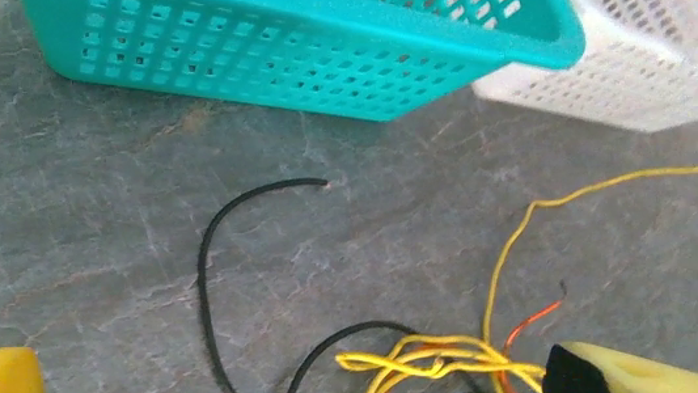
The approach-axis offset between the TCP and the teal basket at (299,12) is 10 centimeters.
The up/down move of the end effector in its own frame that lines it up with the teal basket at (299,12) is 5 centimeters up.
